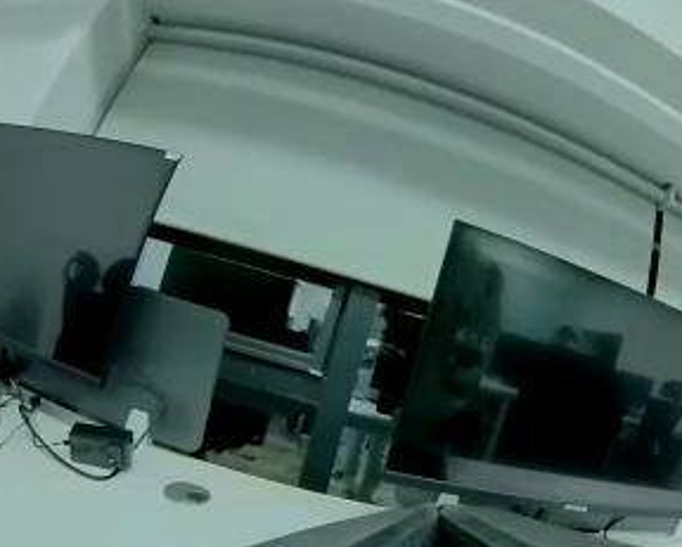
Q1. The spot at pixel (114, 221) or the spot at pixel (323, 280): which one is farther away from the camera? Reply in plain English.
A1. The spot at pixel (323, 280), I'd say.

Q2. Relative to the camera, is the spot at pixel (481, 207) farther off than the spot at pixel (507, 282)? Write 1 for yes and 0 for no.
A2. 1

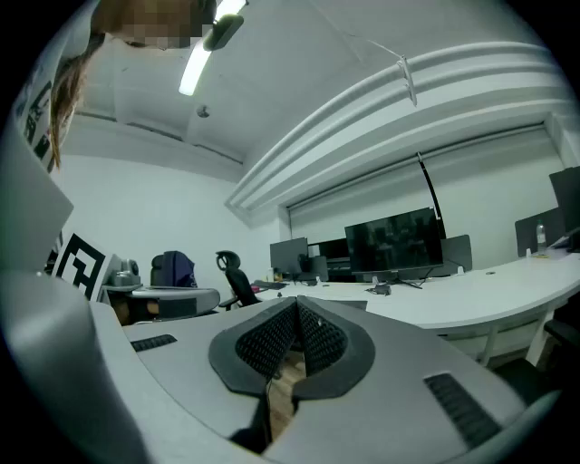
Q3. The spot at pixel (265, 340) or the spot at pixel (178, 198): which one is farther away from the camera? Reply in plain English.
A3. The spot at pixel (178, 198), I'd say.

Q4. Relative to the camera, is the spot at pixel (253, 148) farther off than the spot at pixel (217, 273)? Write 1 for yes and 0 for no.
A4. 1

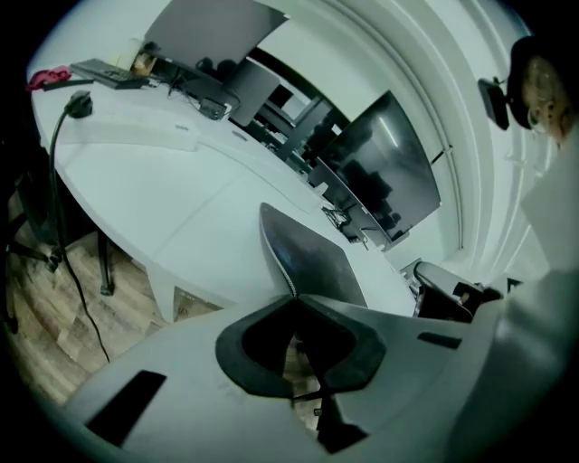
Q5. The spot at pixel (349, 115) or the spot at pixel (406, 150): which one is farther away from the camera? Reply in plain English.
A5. The spot at pixel (349, 115), I'd say.

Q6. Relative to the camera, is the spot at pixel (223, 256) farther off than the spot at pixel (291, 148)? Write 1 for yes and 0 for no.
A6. 0

